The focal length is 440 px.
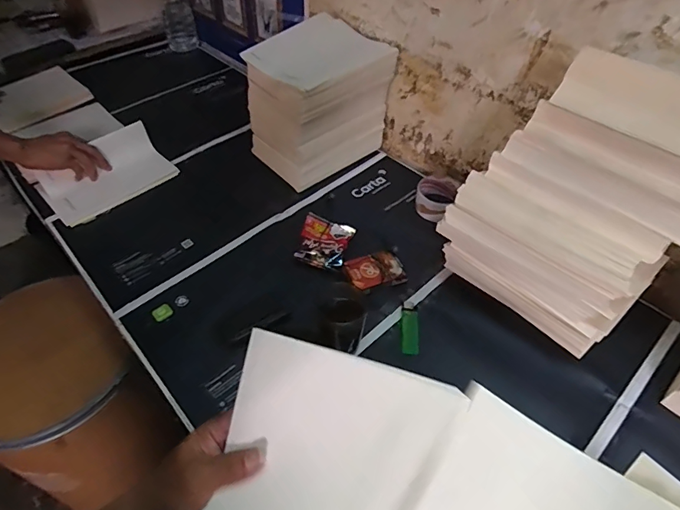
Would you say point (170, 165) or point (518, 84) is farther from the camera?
point (170, 165)

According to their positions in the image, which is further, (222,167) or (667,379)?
(222,167)

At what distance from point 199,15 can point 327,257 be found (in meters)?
0.941

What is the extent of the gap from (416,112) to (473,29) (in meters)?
0.201

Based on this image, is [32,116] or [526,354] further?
[32,116]

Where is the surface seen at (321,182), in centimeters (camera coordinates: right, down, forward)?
(-3.8, -14.3, 85.9)

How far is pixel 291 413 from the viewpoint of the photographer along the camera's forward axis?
1.154 ft

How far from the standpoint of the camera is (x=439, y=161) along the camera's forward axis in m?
0.869

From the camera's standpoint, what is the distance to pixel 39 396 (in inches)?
32.00

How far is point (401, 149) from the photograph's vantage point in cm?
92.0

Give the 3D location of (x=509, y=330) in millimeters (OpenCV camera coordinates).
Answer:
(252, 112, 670)

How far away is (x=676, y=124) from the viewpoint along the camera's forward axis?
1.517 ft

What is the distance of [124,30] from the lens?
1.259 meters

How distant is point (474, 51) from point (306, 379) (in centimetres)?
58.6

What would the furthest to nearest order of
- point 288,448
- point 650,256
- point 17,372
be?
1. point 17,372
2. point 650,256
3. point 288,448

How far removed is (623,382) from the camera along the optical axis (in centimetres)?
59.8

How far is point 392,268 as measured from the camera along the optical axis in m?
0.698

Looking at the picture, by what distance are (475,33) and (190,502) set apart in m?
0.701

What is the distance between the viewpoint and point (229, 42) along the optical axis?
1197 millimetres

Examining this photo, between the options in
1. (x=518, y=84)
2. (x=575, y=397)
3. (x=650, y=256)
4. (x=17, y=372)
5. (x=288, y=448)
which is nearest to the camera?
(x=288, y=448)

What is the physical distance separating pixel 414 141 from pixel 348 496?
2.296 feet

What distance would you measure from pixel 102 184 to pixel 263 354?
0.703m

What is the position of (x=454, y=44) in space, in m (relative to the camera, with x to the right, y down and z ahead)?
(0.184, -0.340, 0.705)
